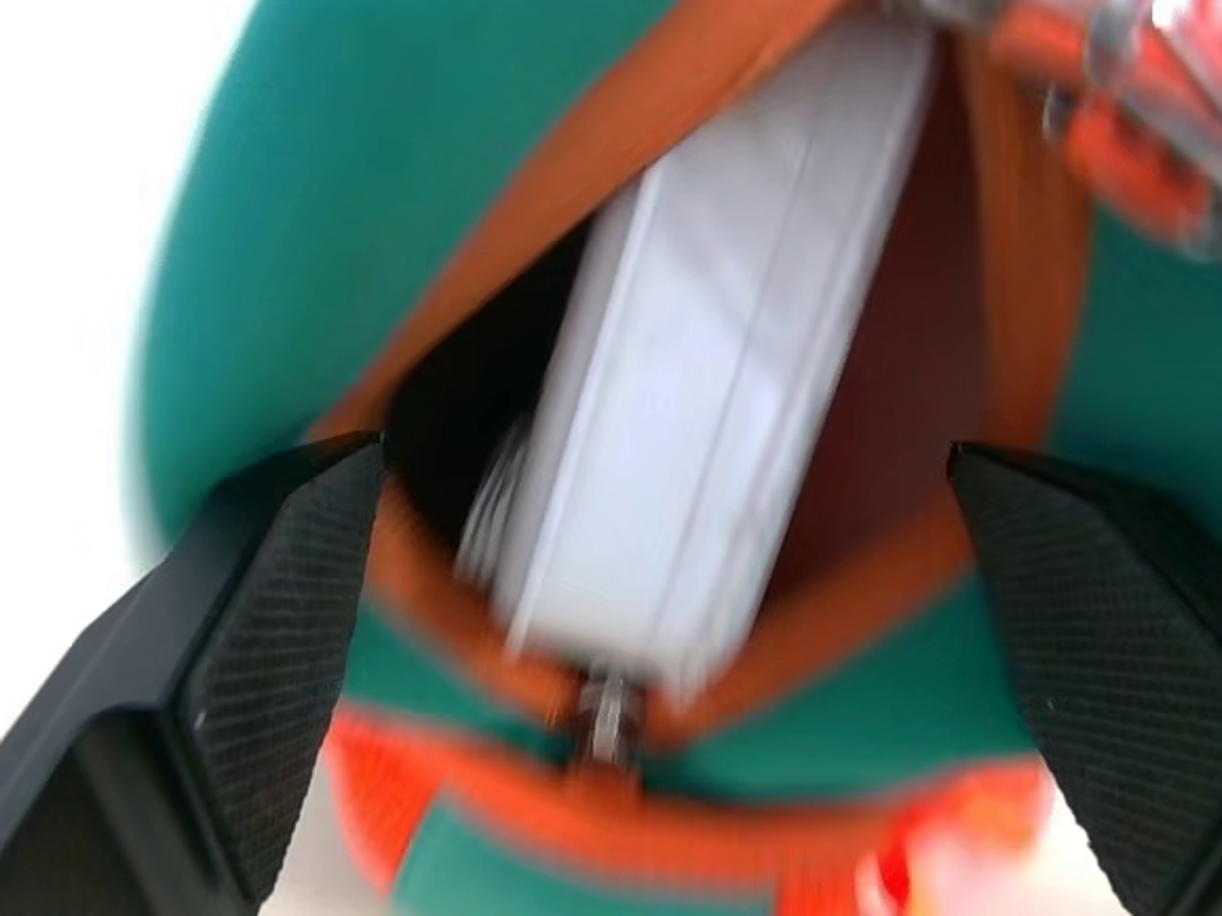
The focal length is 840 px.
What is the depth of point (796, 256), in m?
0.081
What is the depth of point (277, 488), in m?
0.072
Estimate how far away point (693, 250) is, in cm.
8.0
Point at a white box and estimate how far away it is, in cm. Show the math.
Location: (720, 349)
Edges: (578, 662), (791, 59)
Size in pixels = sqrt((791 - 578)^2 + (662 - 59)^2) = 640 px
True size ≈ 6.9 cm
Distance from the camera = focal length * true size / size in pixels = 840 * 6.9 / 640 = 9.1 cm
